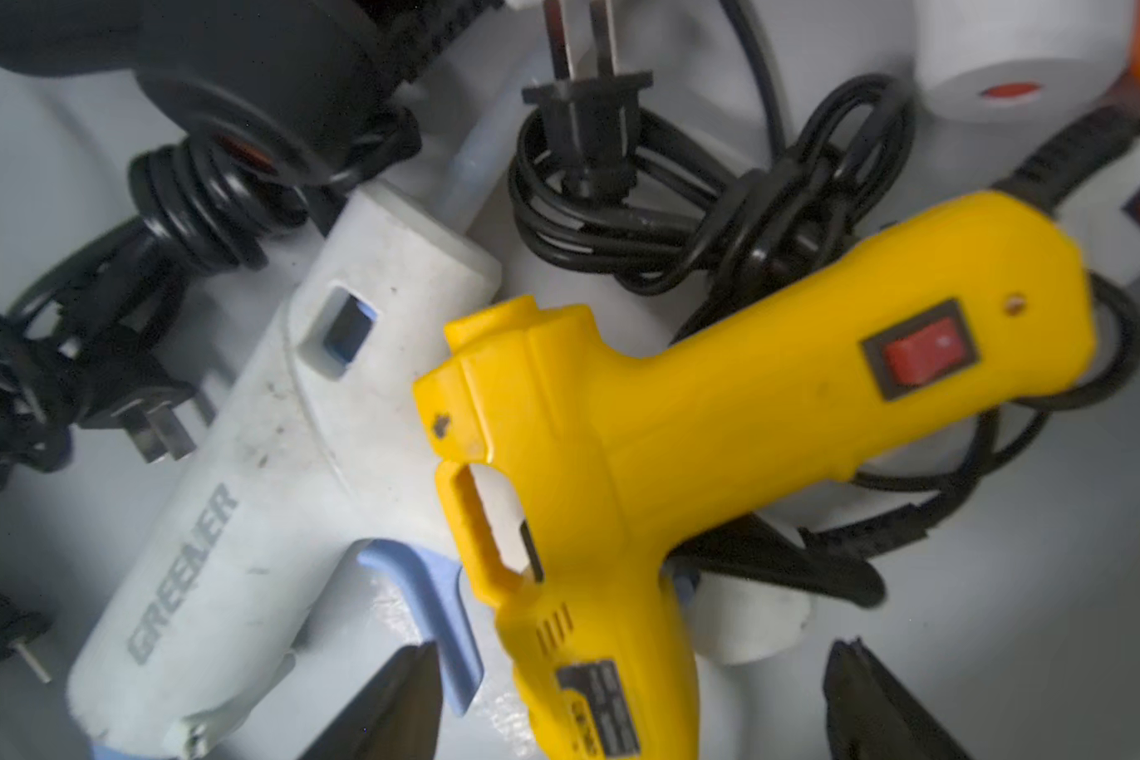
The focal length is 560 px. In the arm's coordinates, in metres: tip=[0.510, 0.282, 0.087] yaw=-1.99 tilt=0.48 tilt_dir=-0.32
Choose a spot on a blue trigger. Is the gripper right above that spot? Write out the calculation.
Blue trigger: at (423, 571)
Spot straight below the gripper: (634, 653)
Gap right in the image ≈ -0.056 m
Gap up in the image ≈ -0.001 m
Image right, in the arm's axes = (cos(yaw), sin(yaw)) = (cos(-1.99), sin(-1.99)) = (-0.407, -0.913)
Image up, in the arm's axes = (-sin(yaw), cos(yaw)) = (0.913, -0.407)
Move = gap right × image right + gap up × image up = -0.056 × (-0.407, -0.913) + (-0.001) × (0.913, -0.407) = (0.022, 0.052) m
New position = tip + move = (0.510, 0.282) + (0.022, 0.052) = (0.532, 0.334) m
Distance to move = √(0.022² + 0.052²) = 0.056 m
Lined up (within 0.02 m)? 0.056 ≥ 0.02, so no
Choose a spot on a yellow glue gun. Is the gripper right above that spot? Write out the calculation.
Yellow glue gun: at (944, 322)
Spot straight below the gripper: (634, 653)
Gap right in the image ≈ 0.048 m
Gap up in the image ≈ 0.055 m
Image right, in the arm's axes = (cos(yaw), sin(yaw)) = (cos(-1.99), sin(-1.99)) = (-0.407, -0.913)
Image up, in the arm's axes = (-sin(yaw), cos(yaw)) = (0.913, -0.407)
Move = gap right × image right + gap up × image up = 0.048 × (-0.407, -0.913) + 0.055 × (0.913, -0.407) = (0.031, -0.066) m
New position = tip + move = (0.510, 0.282) + (0.031, -0.066) = (0.541, 0.216) m
Distance to move = √(0.031² + (-0.066)²) = 0.073 m
Lined up (within 0.02 m)? 0.073 ≥ 0.02, so no
